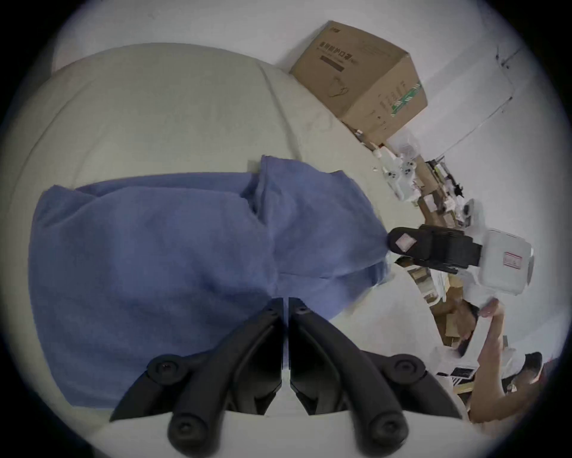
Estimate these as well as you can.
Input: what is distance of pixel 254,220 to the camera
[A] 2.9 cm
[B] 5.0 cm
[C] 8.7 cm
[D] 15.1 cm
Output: D
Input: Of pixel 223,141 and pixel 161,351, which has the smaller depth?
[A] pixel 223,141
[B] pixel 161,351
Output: B
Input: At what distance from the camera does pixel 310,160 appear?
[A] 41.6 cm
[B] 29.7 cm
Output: B
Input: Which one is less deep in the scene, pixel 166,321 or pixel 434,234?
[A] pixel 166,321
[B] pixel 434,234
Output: A
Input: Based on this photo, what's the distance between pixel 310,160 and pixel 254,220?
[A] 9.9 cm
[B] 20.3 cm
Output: B
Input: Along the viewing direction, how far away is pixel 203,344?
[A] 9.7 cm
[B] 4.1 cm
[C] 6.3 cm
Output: A
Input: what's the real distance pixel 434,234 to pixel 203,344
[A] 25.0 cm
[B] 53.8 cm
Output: A
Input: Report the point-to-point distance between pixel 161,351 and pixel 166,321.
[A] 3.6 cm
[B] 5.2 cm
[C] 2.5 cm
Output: C
